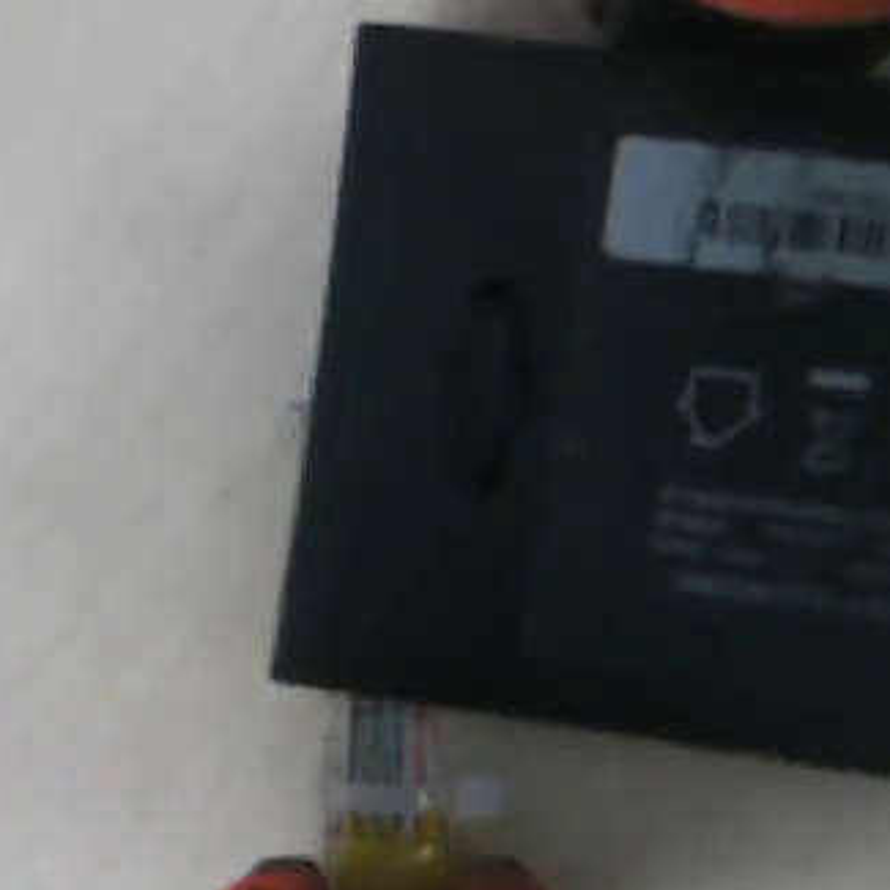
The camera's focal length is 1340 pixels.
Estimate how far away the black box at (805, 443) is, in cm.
10.3
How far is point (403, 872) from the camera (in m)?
0.11
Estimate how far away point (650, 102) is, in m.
0.10
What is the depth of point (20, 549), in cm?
13.3
